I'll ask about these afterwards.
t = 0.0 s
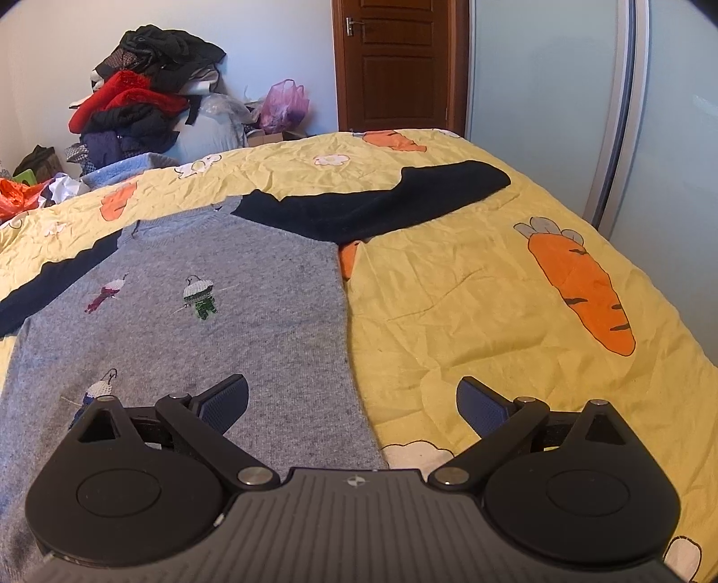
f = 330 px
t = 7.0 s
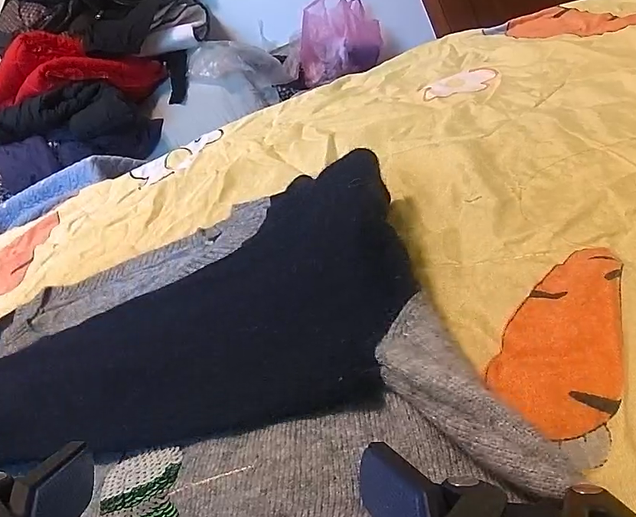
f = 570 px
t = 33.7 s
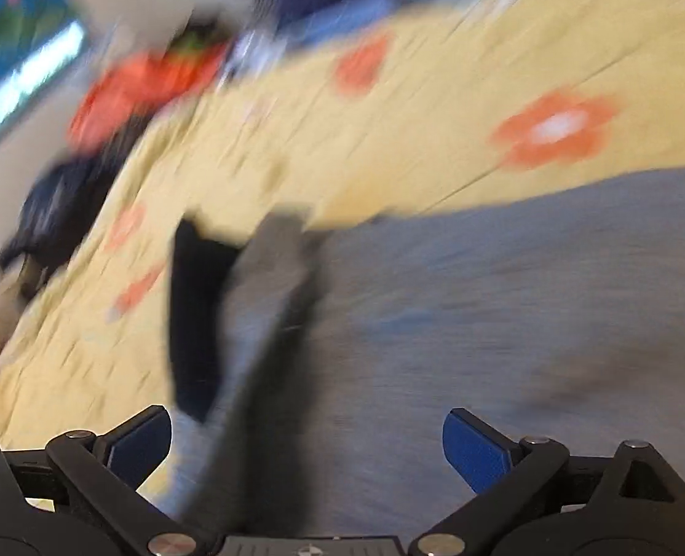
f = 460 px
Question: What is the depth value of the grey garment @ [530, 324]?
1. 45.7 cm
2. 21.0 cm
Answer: 2

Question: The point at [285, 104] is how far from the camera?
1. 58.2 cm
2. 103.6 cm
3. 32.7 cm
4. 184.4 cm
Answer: 1

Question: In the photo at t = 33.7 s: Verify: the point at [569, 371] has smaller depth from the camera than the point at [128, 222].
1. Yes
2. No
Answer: 1

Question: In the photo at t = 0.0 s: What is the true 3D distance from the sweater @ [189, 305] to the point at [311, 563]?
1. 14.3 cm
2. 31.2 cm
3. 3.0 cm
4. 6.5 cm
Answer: 2

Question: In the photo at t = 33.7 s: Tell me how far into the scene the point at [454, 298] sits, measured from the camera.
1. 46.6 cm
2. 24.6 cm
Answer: 2

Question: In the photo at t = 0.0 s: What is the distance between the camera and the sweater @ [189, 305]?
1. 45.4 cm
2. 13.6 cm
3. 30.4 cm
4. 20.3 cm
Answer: 3

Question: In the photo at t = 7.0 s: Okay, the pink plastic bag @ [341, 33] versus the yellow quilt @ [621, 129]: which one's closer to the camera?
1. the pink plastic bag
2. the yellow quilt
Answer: 2

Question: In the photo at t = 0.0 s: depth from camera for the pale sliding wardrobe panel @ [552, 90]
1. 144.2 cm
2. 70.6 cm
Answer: 2

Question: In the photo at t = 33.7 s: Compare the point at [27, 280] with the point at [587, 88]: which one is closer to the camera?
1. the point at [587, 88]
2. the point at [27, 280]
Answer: 1

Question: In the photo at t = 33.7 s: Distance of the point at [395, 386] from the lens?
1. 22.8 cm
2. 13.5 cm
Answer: 1

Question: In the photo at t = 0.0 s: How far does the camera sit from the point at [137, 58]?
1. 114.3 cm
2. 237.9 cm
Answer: 1

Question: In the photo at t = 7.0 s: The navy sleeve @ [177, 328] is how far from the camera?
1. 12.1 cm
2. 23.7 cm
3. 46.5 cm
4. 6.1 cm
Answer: 2

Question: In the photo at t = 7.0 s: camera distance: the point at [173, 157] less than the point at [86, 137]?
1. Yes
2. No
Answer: 1

